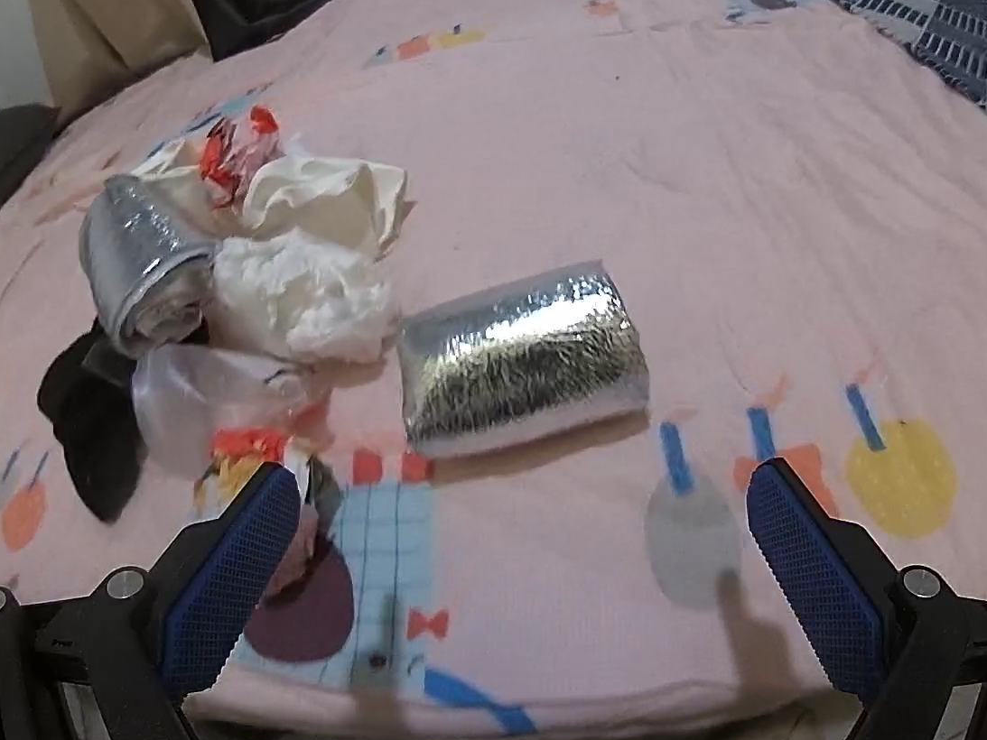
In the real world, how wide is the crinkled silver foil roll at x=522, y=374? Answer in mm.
Roughly 52 mm.
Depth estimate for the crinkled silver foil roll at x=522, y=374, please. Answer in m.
Roughly 0.168 m.
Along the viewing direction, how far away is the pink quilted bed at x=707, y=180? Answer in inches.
Roughly 10.9 in.
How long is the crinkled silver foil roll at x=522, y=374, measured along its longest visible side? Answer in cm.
Roughly 7.5 cm.
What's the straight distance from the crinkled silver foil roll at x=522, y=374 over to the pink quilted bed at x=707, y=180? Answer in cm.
Roughly 17.2 cm.
